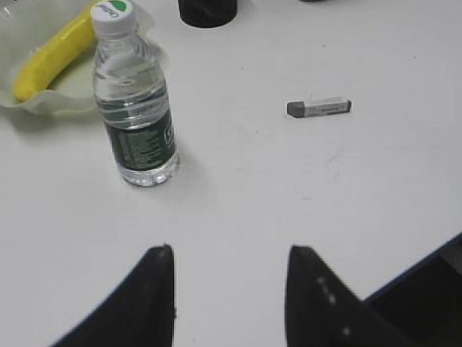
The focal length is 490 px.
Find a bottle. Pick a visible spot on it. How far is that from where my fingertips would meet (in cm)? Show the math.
Where the fingertips would meet: pixel (229, 293), depth ≈ 12.0 cm
Bottle: pixel (135, 103), depth ≈ 38.0 cm
Ahead = object depth - fingertip depth = 38.0 - 12.0 = 26.0 cm
Right of the fingertips ≈ -6.7 cm
Down from the fingertips ≈ -7.1 cm
Straight-line distance = √(ahead² + right² + down²) = √(26.0² + (-6.7)² + (-7.1)²) = 27.8 cm
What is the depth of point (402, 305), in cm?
105.1
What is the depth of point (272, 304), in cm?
37.0
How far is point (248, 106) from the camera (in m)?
0.521
